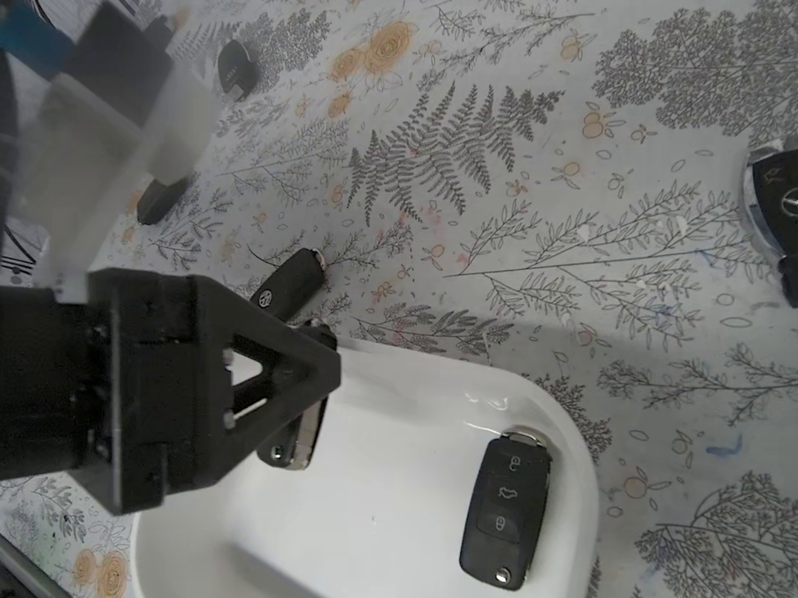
* **object width the black car key at x=497, y=539:** 0.034 metres
